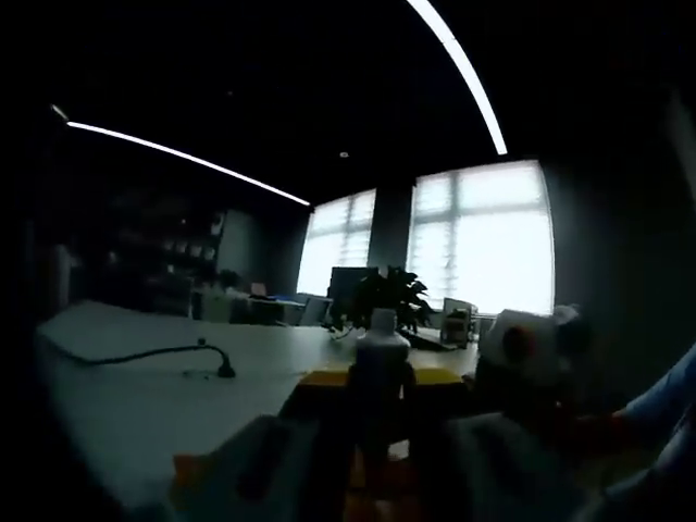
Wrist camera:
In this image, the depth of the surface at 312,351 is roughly 0.73 m.
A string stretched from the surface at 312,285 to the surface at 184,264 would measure 2.79 m.
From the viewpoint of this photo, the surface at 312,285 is 4.01 m away.
